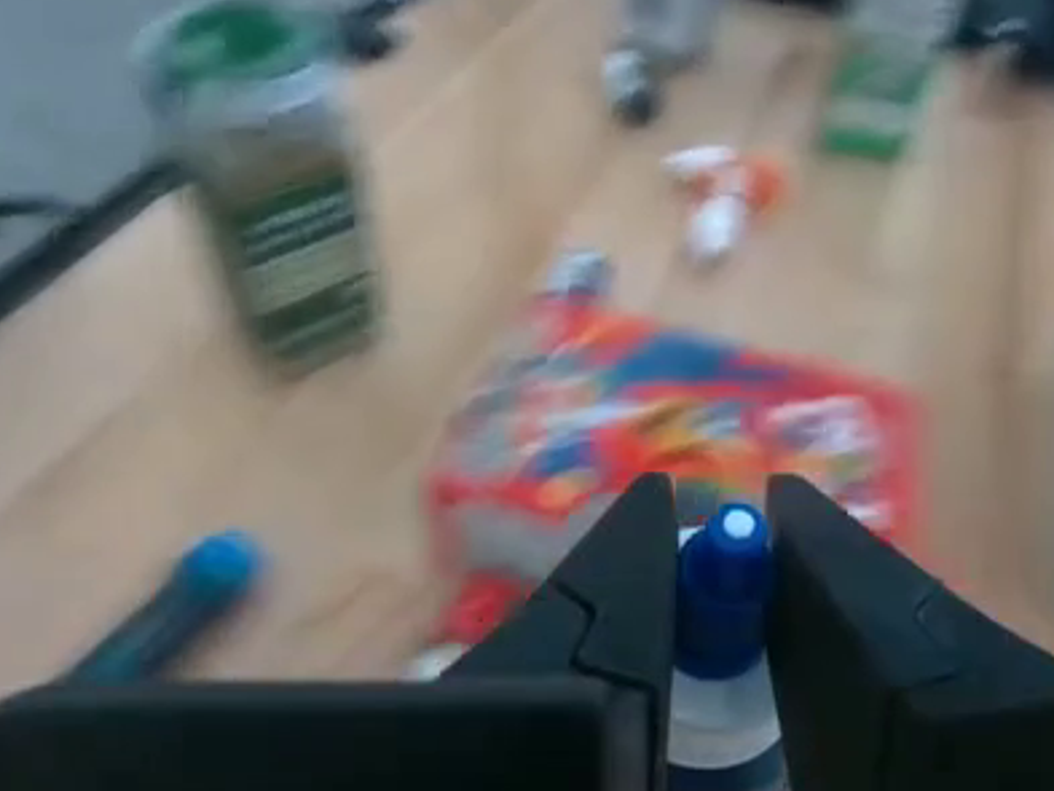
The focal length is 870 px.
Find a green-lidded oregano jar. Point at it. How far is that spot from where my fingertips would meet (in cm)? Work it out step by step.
Where the fingertips would meet: at (732, 507), depth ≈ 10.9 cm
Green-lidded oregano jar: at (240, 63), depth ≈ 21.7 cm
Ahead = object depth - fingertip depth = 21.7 - 10.9 = 10.8 cm
Right of the fingertips ≈ -11.3 cm
Down from the fingertips ≈ -9.3 cm
Distance = sqrt(ahead^2 + right^2 + down^2) = sqrt(10.8^2 + (-11.3)^2 + (-9.3)^2) = 18.2 cm
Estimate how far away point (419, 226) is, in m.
0.345
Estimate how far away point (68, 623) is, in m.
0.222
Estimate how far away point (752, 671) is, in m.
0.098
